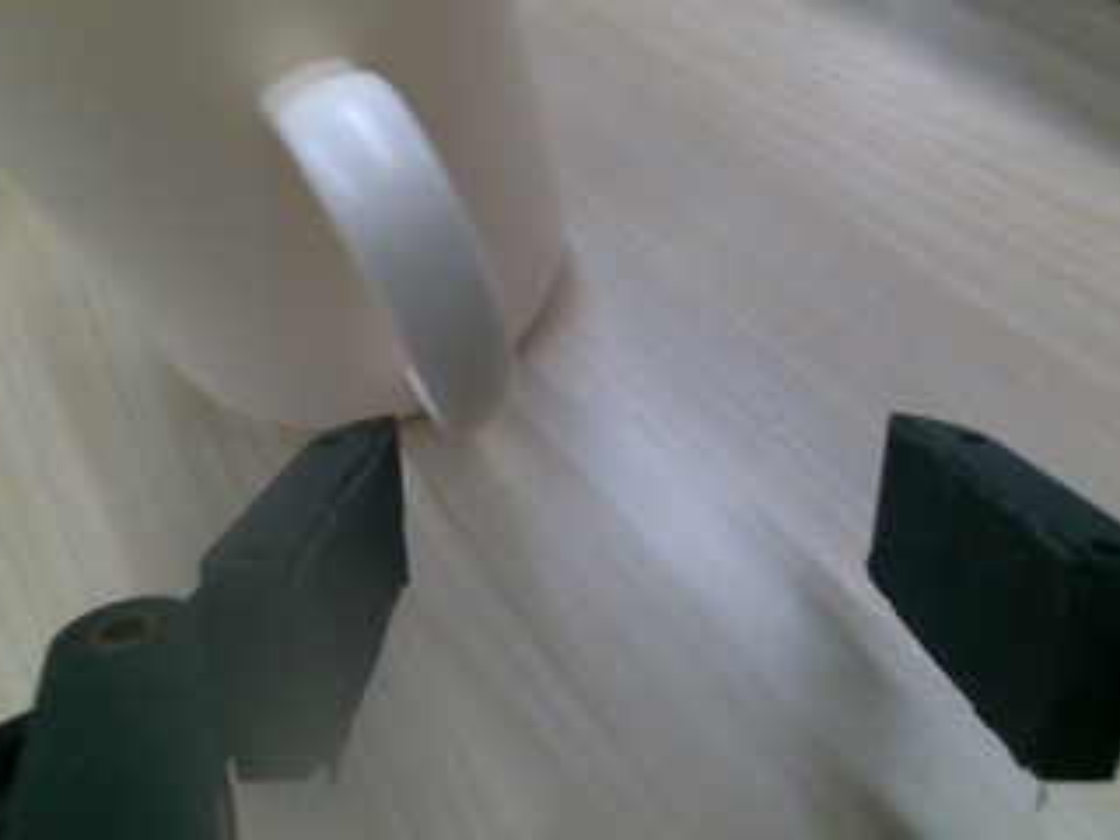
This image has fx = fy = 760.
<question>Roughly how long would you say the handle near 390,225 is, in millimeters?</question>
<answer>about 43 millimeters</answer>
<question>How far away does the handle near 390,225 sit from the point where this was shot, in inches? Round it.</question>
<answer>about 3 inches</answer>
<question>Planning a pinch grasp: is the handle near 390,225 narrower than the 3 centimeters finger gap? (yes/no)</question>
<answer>yes</answer>
